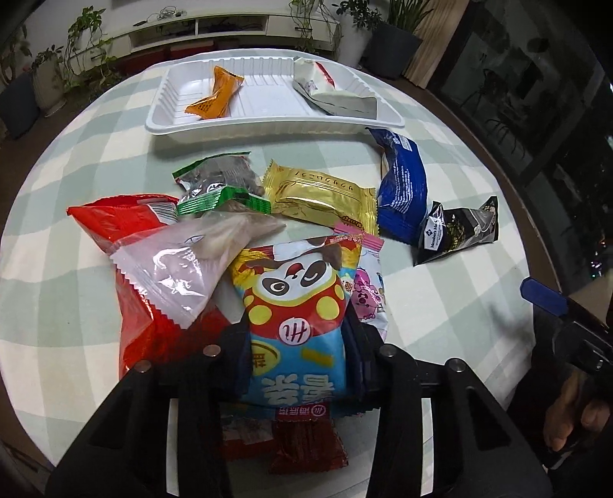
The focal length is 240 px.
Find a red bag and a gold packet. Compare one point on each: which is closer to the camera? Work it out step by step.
Red bag: pixel (149, 336), depth ≈ 7.4 cm
Gold packet: pixel (318, 197), depth ≈ 16.4 cm
Comparison: 7.4 < 16.4
Closer to the camera: red bag
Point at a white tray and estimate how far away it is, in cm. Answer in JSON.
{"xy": [264, 106], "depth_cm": 24.4}
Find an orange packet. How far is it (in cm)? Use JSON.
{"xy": [213, 106], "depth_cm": 19.3}
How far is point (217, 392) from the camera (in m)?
0.061
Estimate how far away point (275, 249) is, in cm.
12.2
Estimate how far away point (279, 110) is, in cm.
24.3
